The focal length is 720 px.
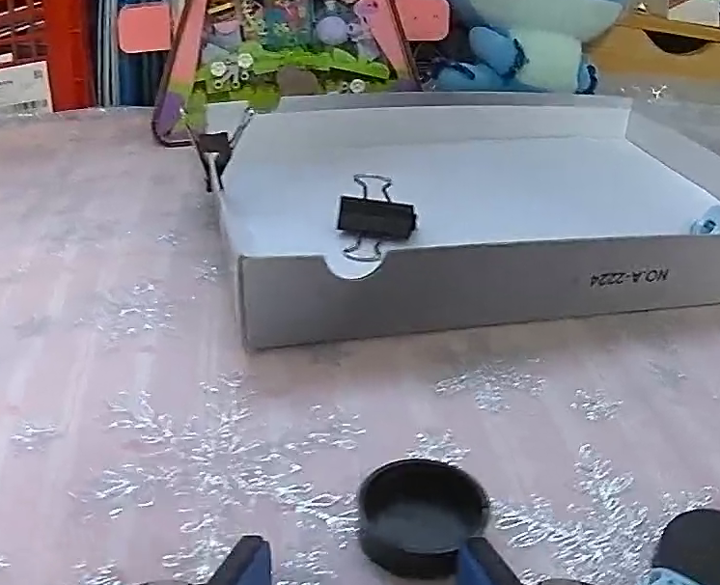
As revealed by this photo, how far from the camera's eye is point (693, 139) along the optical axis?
17.07 inches

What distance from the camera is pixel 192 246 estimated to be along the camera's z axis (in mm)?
317

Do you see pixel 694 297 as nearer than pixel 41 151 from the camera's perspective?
Yes

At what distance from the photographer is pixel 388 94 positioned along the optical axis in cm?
44.8

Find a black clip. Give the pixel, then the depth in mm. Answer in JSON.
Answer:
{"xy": [377, 217], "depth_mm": 321}

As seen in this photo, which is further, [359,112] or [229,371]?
[359,112]

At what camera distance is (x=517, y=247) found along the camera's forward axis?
0.820ft

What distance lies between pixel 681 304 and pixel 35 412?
0.253 meters

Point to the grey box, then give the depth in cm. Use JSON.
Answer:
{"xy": [567, 283], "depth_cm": 26.4}

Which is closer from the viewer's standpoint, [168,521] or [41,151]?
[168,521]

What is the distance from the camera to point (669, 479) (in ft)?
0.648

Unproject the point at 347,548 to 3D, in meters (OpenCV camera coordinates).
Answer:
(-0.003, 0.065, 0.174)

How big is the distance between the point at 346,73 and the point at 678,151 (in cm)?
22.9

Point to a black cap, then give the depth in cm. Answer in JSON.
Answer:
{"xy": [422, 516], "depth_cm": 17.5}

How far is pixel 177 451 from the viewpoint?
0.666 ft

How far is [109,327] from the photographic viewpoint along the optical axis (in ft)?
0.848

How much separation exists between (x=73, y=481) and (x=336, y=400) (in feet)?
0.281

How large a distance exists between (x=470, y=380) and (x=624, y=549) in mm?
81

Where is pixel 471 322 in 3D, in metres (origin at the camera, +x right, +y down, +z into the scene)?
(0.041, 0.011, 0.264)

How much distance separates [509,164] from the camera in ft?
1.413
